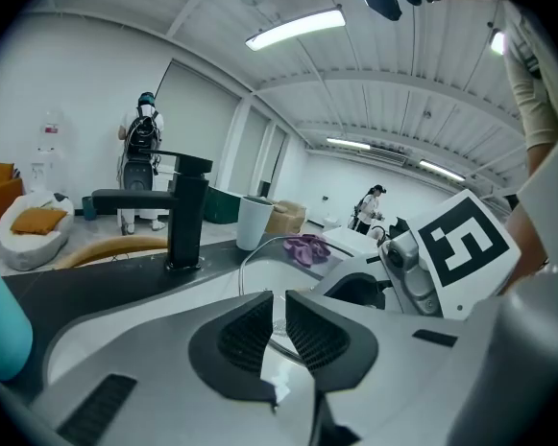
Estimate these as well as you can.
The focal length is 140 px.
Prompt: Which one's further back, the surface at (354, 94) or the surface at (237, 95)?
Response: the surface at (237, 95)

Prompt: Point to the black faucet, then give the depth in m.
Response: (186, 216), 0.185 metres

Prompt: What depth does the camera see the surface at (179, 269) at?
Response: 0.207 metres

